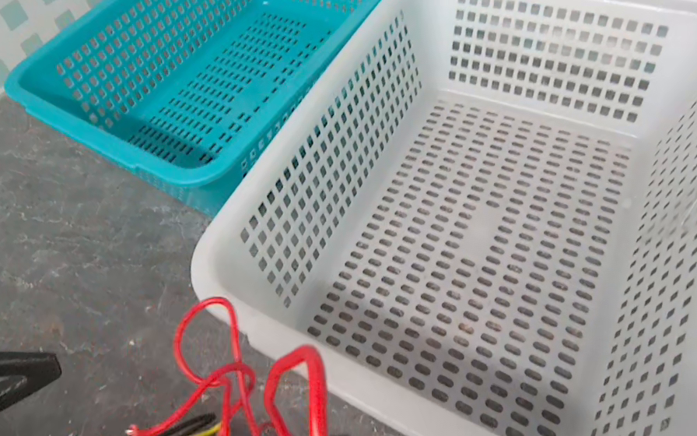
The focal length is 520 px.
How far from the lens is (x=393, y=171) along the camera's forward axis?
45.8cm

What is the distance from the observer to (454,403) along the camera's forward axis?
1.126 feet

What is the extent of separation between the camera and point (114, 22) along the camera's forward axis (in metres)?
0.502

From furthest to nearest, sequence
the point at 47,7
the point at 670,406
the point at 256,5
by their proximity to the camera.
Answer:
1. the point at 47,7
2. the point at 256,5
3. the point at 670,406

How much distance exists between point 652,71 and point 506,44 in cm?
11.4

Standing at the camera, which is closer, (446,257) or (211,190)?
(211,190)

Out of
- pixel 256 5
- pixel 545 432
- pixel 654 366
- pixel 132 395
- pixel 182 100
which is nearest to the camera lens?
pixel 654 366

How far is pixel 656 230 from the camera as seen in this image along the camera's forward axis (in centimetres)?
35.4

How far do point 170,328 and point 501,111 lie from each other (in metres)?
0.336

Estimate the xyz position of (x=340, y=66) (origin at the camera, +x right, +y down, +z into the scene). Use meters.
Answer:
(-0.008, -0.109, 0.391)

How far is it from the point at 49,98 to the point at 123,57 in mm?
88

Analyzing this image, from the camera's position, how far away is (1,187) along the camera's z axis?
51.6 cm

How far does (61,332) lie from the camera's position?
0.411 meters

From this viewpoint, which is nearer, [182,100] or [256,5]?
[182,100]

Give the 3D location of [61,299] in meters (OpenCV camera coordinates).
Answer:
(-0.241, 0.062, 0.429)

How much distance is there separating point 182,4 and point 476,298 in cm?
42.9

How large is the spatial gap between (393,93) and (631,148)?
0.202 m

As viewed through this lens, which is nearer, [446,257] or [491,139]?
[446,257]

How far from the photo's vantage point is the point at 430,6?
0.464m

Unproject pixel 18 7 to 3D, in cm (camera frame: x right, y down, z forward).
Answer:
(-44.6, -26.6, 66.2)

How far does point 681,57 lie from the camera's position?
40.3 centimetres

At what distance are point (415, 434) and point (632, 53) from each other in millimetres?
339

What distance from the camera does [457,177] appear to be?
1.466ft
